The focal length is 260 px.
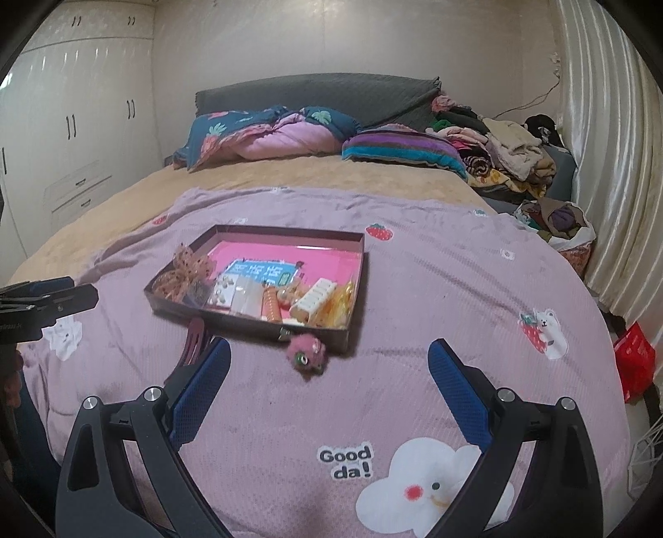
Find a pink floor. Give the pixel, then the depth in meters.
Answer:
(327, 260), 0.429 meters

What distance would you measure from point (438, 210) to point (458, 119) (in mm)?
1327

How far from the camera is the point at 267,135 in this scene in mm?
1208

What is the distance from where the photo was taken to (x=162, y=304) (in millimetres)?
300

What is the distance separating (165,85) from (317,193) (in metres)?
2.717

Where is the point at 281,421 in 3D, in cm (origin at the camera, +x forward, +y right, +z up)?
(20.6, -4.5, -14.1)

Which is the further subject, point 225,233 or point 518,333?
point 225,233

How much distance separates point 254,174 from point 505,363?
1050 mm

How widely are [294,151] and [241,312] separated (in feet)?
3.855

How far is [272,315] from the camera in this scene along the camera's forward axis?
0.302 meters

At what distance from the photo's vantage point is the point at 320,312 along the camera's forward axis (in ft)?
0.928

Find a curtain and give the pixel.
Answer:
[613,145]

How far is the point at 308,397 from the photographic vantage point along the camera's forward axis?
8.97 inches

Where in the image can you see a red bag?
(634, 364)

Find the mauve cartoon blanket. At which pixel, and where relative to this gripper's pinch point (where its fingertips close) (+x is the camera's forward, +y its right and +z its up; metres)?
[414,289], offset (0.225, 0.122, 0.010)

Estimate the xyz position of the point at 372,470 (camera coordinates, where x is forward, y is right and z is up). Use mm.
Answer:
(165, 37, -170)

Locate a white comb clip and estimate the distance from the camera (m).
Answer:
[314,299], 0.293 m

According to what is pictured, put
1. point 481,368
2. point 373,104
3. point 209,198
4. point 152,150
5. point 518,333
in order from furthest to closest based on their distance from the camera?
point 152,150 > point 373,104 > point 209,198 > point 518,333 > point 481,368

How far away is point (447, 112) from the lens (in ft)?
4.654

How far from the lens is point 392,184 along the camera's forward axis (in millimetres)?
824

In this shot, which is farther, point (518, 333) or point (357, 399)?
point (518, 333)

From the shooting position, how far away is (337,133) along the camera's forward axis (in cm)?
121.7

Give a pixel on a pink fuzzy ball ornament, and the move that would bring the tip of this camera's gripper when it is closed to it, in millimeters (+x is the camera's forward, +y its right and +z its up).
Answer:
(306,353), offset (113, -24, -44)
